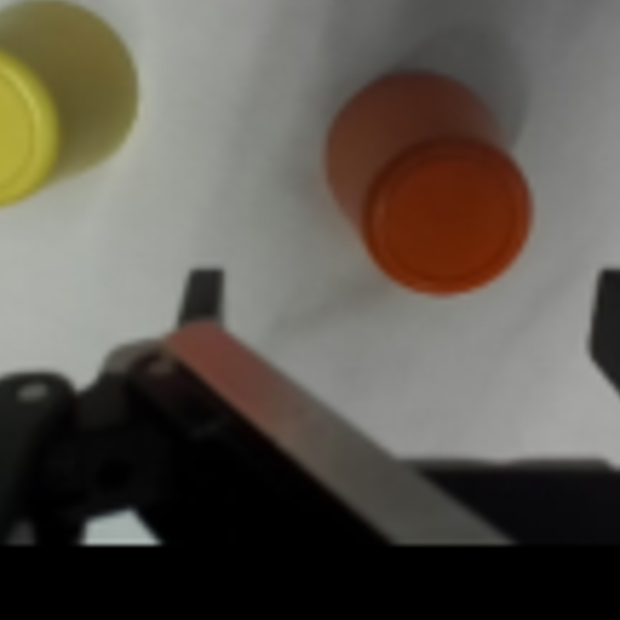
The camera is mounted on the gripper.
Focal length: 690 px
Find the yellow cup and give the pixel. (x=8, y=106)
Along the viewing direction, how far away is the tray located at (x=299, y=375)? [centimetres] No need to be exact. tray not visible
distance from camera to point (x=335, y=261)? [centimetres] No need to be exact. 33
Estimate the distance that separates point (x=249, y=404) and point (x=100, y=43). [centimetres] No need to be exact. 22
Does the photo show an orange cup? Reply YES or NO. YES
